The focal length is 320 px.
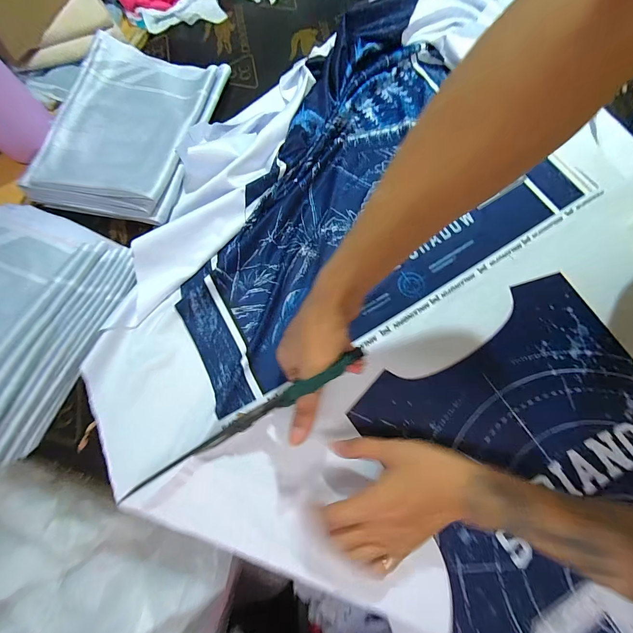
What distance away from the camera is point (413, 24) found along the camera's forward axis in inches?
21.20

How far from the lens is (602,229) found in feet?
1.48

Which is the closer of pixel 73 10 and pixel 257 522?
pixel 257 522

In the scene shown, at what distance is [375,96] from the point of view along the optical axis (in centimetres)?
52.8

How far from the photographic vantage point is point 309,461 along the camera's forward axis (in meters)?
0.38

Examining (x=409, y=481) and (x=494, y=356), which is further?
(x=494, y=356)

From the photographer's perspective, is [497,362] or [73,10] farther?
[73,10]

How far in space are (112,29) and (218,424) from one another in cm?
64.4

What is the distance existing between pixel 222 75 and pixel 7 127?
0.31 metres

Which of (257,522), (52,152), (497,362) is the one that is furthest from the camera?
(52,152)

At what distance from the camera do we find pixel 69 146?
46.2cm

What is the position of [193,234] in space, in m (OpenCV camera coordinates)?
(-0.170, -0.113, 0.444)

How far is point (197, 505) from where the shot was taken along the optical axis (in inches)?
14.11

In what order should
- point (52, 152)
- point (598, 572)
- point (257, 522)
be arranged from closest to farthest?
point (598, 572)
point (257, 522)
point (52, 152)

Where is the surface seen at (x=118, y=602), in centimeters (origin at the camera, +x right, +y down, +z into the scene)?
(-24.7, 35.7, 40.1)

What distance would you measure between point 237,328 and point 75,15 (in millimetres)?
538

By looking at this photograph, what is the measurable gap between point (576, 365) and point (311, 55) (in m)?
0.62

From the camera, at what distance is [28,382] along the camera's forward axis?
0.36 metres

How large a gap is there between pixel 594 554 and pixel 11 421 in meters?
0.55

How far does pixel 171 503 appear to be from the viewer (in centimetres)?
36.1

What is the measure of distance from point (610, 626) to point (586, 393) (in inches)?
9.07

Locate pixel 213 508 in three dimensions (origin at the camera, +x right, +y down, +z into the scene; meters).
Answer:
(-0.115, 0.214, 0.358)

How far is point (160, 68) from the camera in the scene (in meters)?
0.53
